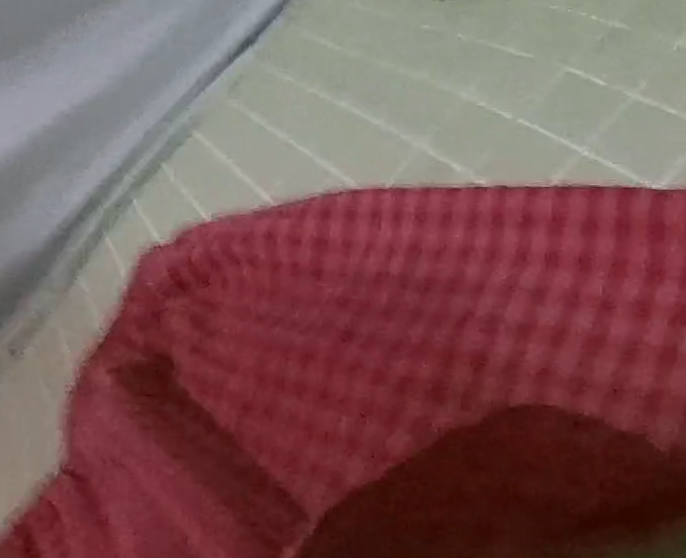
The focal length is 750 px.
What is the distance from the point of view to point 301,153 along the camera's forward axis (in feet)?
1.58

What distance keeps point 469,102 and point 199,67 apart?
0.31 meters

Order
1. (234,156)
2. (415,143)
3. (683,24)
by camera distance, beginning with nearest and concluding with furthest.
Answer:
(683,24), (415,143), (234,156)

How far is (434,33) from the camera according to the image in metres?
0.46

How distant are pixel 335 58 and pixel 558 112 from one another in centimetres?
22.4

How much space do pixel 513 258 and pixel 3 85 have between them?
46.0 cm

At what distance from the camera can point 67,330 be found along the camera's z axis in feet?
1.88

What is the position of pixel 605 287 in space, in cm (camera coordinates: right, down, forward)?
(8.6, 0.1, 23.7)

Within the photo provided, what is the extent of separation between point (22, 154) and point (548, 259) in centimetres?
47.4

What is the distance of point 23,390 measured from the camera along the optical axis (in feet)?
1.88

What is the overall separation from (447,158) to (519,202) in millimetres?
112

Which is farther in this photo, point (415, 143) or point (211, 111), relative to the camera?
point (211, 111)

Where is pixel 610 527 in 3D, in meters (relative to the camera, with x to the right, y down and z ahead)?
(0.073, 0.064, 0.184)

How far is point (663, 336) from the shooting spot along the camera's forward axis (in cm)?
21.5

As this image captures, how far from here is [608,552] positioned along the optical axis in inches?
7.65

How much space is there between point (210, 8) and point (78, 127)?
0.15m

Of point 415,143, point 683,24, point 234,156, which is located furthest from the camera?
point 234,156

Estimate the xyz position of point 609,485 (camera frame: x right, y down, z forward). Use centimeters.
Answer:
(7.0, 5.1, 18.2)

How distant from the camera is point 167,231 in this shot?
550mm

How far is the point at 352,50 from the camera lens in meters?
0.52

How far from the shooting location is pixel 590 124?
1.089 feet
